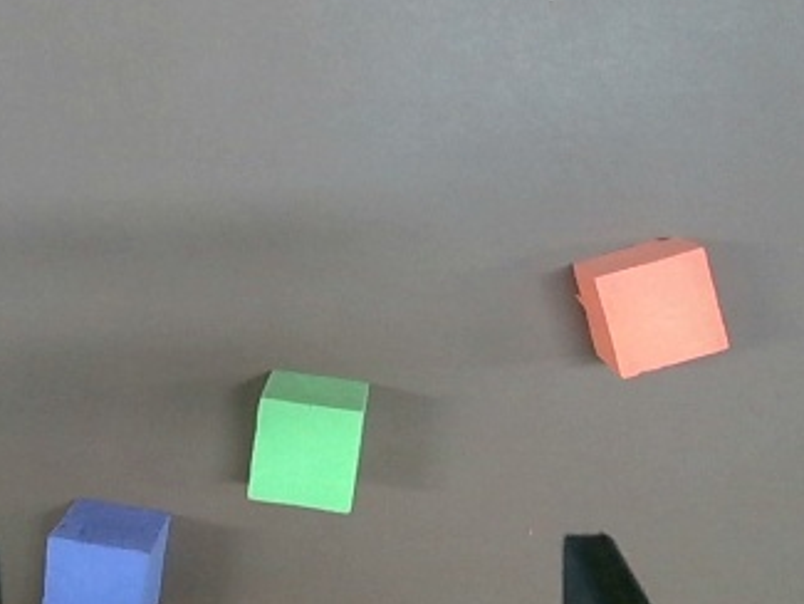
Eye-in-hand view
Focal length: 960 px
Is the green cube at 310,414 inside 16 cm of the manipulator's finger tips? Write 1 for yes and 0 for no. 0
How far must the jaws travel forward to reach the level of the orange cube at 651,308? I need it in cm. Approximately 34.8 cm.
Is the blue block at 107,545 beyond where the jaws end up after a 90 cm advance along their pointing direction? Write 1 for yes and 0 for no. 0
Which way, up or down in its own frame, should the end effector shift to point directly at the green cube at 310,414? Down.
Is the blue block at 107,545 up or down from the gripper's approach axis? Down.
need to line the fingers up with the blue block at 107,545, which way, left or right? Left.
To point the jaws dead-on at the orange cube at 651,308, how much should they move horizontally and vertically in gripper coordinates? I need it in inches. Right by 7.0 in, down by 1.5 in.
